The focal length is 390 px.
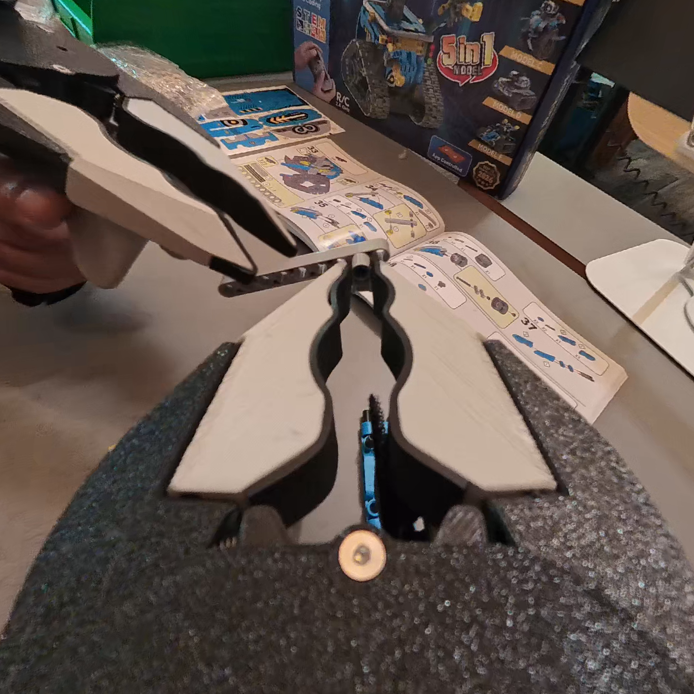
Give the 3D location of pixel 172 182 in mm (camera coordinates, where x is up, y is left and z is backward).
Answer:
(60, 63, -138)

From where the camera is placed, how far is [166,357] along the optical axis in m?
0.238

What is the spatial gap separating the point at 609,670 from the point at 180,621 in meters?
0.048

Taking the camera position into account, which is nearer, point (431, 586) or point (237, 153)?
point (431, 586)

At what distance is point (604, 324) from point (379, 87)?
0.336 m

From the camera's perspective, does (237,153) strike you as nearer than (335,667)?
No

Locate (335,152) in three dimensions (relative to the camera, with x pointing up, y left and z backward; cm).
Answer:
(21.0, 1.2, -39.8)

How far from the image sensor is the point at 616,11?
256mm

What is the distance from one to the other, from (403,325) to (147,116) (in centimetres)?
15.3

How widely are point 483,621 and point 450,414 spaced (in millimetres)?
35

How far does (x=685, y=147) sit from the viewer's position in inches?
8.85

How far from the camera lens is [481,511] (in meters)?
0.064

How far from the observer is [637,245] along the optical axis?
0.386 metres

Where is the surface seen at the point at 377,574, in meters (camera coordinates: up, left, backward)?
(-0.029, -0.004, -0.054)

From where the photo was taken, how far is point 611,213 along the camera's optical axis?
416 millimetres

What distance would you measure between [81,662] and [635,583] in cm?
6.8

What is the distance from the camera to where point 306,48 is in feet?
1.438

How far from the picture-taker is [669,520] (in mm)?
223

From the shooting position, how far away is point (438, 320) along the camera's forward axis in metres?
0.101

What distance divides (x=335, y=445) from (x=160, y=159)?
155mm
